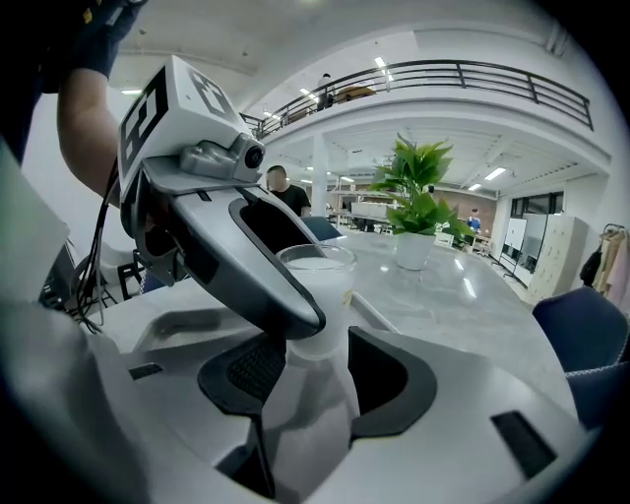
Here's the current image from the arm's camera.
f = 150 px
How far from the camera would you say point (x=388, y=147) is? Report lengths in meters. Number only.
2.99

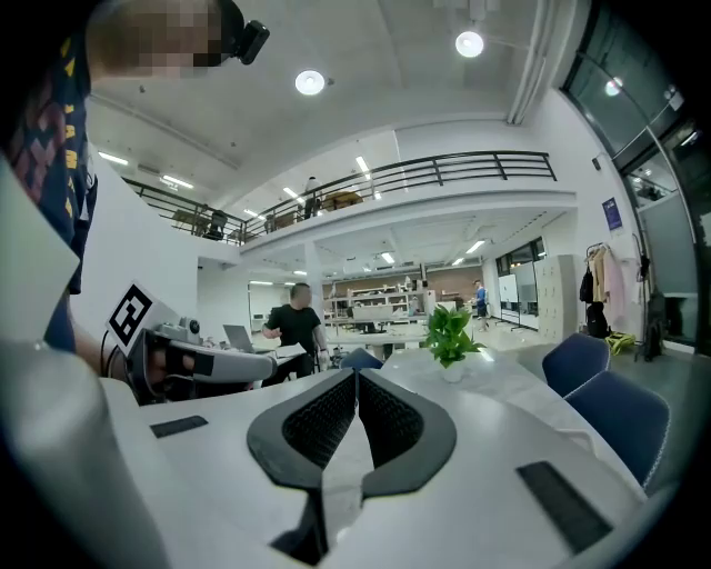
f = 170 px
How far from the camera would you say point (x=490, y=396) is? Report lengths in meters. Number only.
0.41

